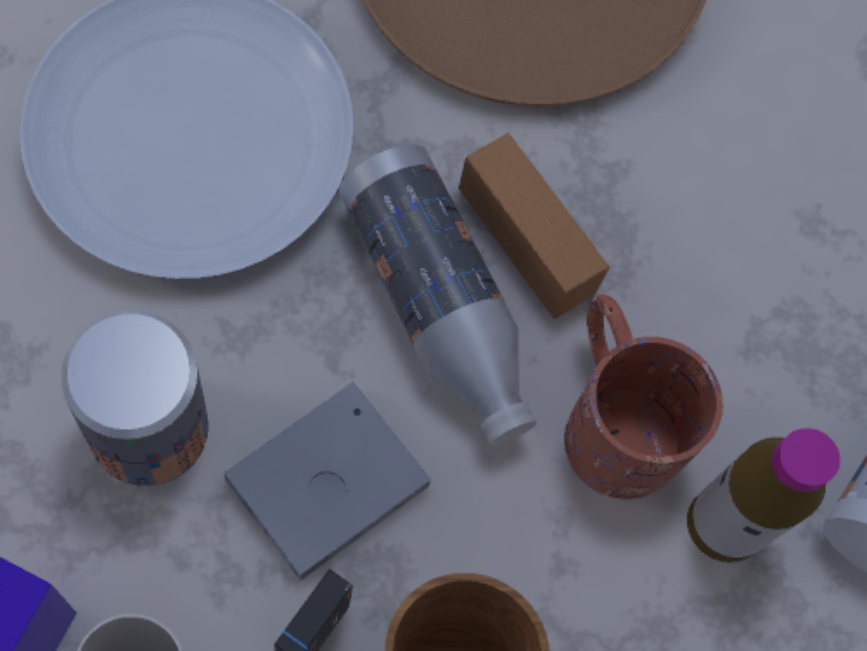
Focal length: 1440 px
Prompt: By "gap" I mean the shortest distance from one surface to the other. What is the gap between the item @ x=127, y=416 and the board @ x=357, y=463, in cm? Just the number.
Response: 2.0

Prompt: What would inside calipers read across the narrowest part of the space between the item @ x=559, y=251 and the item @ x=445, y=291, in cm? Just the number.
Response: 1.7

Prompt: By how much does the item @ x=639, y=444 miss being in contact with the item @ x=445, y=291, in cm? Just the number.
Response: 2.1

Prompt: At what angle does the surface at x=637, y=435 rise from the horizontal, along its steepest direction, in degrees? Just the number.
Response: 0

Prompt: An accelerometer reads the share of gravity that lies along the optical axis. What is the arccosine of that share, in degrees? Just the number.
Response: 21

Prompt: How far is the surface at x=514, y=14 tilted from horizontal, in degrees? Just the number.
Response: 0

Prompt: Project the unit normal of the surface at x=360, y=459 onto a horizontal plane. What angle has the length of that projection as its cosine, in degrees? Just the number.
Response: 90

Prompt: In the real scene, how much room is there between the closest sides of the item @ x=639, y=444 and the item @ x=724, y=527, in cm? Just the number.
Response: 1.7

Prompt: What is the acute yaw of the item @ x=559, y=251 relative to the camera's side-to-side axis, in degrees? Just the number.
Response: 56

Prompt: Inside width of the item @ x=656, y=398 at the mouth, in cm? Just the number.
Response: 6.6

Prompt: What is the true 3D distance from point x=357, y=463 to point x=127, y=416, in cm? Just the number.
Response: 15.7

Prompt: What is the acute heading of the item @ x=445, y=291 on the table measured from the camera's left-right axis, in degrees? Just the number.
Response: 65

